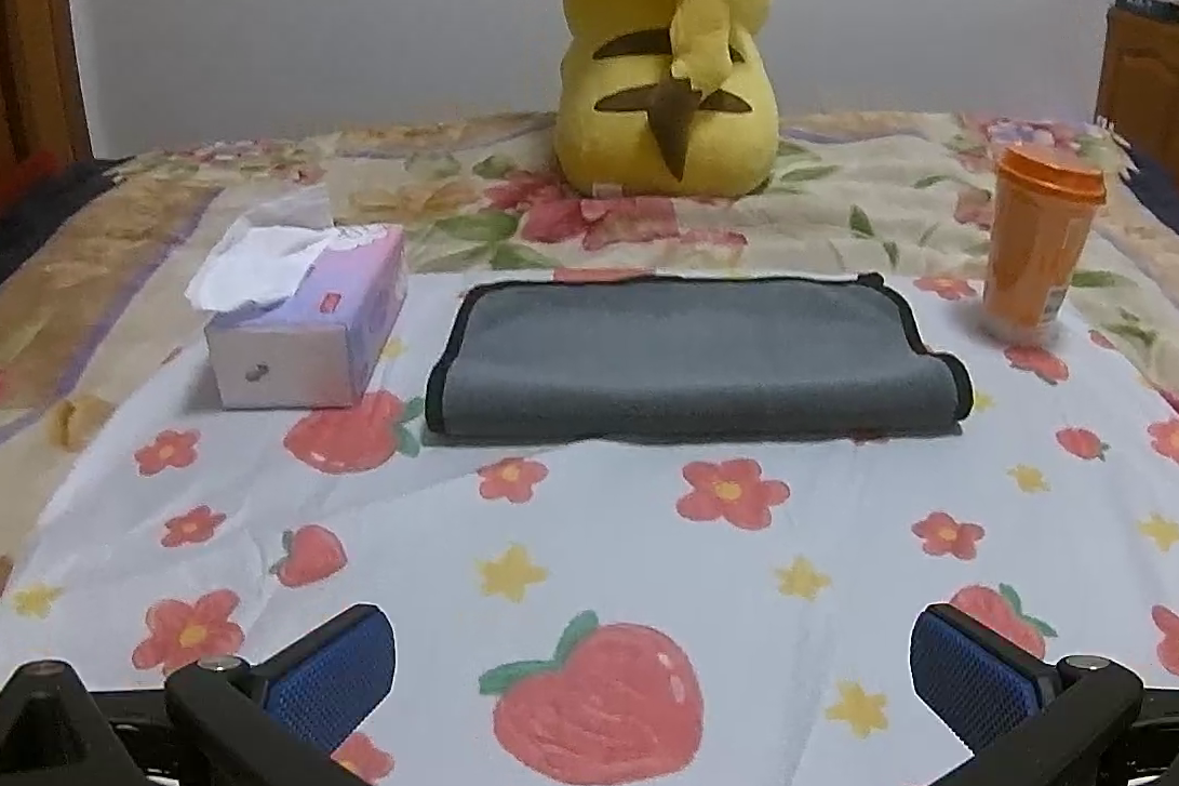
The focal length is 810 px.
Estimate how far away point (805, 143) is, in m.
0.96
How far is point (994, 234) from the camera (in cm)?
51.2
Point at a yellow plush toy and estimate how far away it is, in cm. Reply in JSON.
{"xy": [668, 36], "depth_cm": 70.7}
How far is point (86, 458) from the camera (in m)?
0.37
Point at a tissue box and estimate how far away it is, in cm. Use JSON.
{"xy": [305, 317], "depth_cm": 40.4}
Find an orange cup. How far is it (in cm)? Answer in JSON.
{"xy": [1040, 255], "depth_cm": 48.8}
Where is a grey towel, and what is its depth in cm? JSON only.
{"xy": [694, 364], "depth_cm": 45.1}
